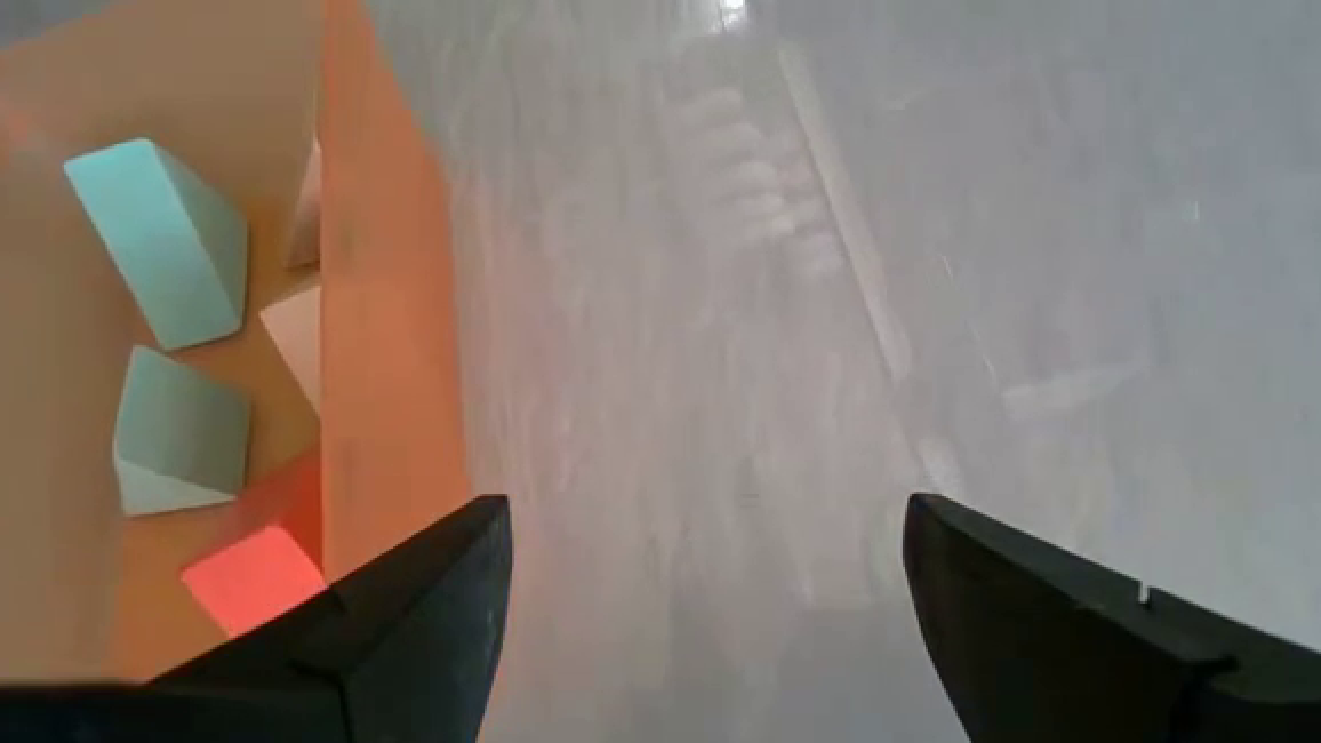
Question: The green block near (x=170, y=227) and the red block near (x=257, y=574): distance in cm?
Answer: 11.1cm

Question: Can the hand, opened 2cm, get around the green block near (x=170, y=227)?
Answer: no

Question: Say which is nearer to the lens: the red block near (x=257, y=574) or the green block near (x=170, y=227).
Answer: the red block

